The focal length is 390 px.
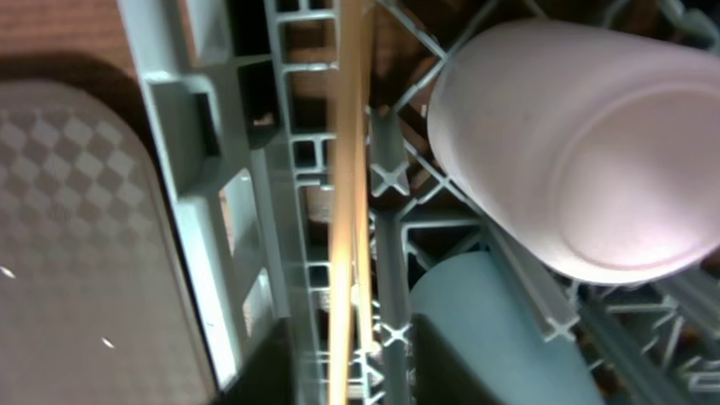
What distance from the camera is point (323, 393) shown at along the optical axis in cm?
23.8

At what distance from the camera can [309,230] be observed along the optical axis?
0.21 meters

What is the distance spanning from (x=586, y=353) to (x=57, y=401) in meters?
0.35

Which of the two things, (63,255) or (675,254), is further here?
(63,255)

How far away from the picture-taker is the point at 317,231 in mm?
208

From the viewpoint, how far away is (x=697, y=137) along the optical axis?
3.25 inches

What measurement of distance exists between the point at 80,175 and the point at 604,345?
280 mm

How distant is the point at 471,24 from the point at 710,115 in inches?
3.96

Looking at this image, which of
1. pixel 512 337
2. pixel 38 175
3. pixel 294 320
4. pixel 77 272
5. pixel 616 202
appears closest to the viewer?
pixel 616 202

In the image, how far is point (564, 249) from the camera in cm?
9.4

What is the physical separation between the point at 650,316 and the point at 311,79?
0.715 feet

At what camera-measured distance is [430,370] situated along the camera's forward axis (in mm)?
69

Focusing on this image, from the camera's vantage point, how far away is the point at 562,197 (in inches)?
3.49

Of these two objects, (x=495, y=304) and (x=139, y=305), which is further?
(x=139, y=305)

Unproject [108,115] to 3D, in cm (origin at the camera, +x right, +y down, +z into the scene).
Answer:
(-12.5, -4.3, 19.3)

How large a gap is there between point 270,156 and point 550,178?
10.3cm

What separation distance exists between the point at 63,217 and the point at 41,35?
0.09 metres

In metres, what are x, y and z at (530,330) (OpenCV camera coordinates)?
(0.064, 0.048, 0.146)

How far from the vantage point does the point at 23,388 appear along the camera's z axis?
0.872ft

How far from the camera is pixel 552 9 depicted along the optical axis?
16.4 centimetres

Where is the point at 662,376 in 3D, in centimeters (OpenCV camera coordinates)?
(12.4, 7.1, 16.0)

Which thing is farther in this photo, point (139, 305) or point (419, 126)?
point (139, 305)

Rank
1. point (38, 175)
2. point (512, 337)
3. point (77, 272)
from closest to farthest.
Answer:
point (512, 337)
point (38, 175)
point (77, 272)
